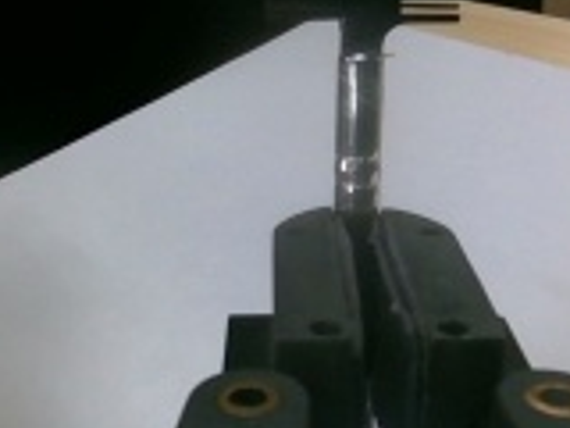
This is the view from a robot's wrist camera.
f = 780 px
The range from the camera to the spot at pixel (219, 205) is 17.1 inches.
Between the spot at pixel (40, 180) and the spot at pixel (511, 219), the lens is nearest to the spot at pixel (511, 219).
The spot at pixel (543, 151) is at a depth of 15.8 inches.
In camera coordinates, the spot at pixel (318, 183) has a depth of 16.8 inches.
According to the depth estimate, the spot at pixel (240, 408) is 2.7 inches from the camera.
